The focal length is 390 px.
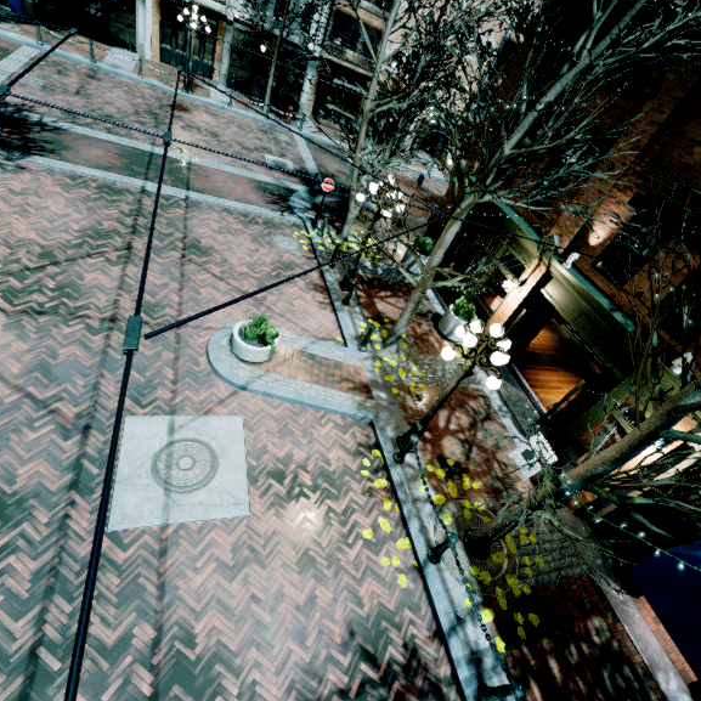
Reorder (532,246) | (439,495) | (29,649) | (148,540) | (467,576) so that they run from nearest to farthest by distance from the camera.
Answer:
(29,649), (148,540), (467,576), (439,495), (532,246)

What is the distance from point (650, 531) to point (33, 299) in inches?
537

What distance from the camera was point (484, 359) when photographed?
6662mm

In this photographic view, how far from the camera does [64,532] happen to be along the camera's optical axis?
5641 millimetres

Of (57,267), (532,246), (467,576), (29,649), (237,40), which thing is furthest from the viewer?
(237,40)

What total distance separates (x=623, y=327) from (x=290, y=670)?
8701mm

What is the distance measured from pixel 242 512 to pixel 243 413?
2057mm

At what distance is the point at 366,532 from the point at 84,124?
673 inches

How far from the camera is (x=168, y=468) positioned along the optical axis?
6754mm

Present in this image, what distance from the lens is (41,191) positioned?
35.9ft

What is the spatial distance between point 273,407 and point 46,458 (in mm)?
3851

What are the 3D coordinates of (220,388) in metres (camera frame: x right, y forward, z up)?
(-2.74, 8.33, -0.80)

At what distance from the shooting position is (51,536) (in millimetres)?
5562

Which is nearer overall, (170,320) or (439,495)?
(439,495)

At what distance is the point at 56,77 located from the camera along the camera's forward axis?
1669cm

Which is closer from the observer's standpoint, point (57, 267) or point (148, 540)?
point (148, 540)

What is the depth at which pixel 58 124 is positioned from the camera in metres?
13.9

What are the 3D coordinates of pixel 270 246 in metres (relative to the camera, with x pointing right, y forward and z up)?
(-2.66, 13.11, 3.50)

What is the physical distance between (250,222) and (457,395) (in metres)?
9.14

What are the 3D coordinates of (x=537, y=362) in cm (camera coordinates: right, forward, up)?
(659, 1346, -43)

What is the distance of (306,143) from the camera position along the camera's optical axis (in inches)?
880

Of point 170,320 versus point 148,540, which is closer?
point 148,540

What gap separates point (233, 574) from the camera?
5970 mm
